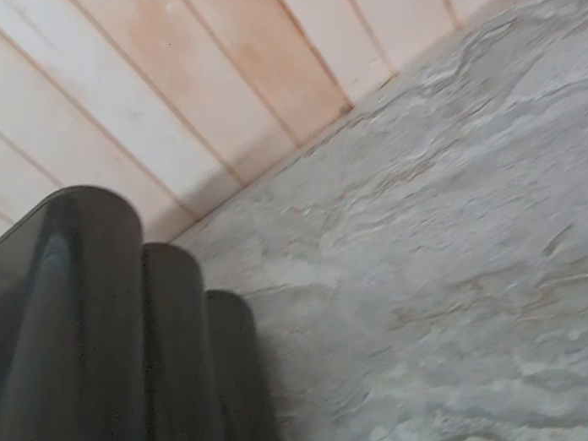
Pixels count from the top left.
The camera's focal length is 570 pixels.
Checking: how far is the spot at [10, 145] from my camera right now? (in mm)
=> 534 mm
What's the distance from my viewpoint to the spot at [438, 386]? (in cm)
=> 34.3 cm
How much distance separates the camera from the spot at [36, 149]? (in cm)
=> 54.1 cm
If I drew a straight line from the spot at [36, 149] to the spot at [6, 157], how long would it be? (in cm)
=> 3.0 cm
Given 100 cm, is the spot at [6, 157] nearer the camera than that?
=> yep
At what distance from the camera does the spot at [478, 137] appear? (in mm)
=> 437 mm
